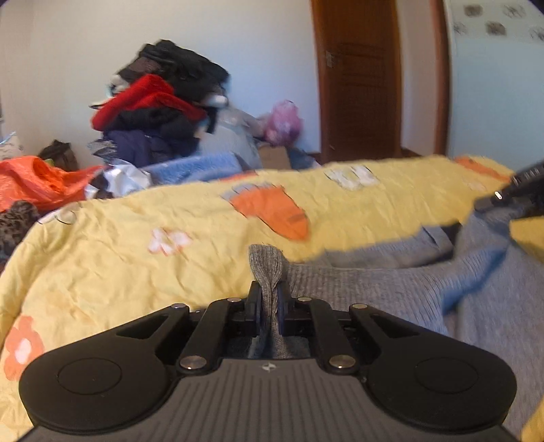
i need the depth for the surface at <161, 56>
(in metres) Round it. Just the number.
1.22
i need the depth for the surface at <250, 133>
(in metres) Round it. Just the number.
1.66
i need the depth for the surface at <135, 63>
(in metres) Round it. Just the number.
1.21
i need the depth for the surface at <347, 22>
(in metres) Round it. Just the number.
1.58
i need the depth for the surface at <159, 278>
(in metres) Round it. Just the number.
0.26
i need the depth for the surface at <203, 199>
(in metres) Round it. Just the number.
0.42
